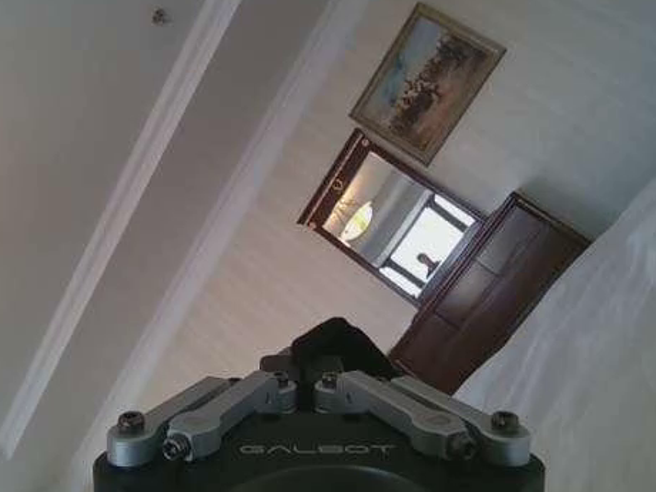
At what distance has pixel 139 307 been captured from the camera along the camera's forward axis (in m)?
3.985

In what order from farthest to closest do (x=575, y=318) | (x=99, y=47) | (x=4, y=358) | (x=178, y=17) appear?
1. (x=4, y=358)
2. (x=178, y=17)
3. (x=99, y=47)
4. (x=575, y=318)

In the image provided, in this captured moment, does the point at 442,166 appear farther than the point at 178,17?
Yes

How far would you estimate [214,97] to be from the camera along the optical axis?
3144 millimetres

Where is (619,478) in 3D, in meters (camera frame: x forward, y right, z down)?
(0.479, 0.234, 0.188)

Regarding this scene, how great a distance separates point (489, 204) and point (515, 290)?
2.121ft

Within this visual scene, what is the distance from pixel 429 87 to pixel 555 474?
314.0 centimetres

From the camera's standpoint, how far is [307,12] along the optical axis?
134.03 inches

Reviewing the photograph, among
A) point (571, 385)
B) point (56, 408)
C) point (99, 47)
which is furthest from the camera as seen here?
point (56, 408)

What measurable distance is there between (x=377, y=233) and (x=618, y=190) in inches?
53.32

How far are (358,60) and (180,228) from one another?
1.622 meters

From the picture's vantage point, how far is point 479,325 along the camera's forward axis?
3061 millimetres

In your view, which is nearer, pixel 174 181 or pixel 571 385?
pixel 571 385

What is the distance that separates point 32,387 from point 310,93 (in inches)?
106.25

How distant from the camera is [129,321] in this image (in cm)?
400.1

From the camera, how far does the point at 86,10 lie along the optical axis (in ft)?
7.201

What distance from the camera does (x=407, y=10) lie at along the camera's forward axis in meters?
3.458

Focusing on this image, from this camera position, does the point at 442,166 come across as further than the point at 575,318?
Yes

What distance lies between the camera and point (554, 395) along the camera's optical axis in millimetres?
782

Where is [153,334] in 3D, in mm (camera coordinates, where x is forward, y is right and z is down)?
(4332, -1386, 704)

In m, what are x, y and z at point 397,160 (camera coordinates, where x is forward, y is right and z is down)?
(3.561, 0.425, -0.536)

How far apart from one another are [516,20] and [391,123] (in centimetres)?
89.7

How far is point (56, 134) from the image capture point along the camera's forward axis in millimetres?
2466
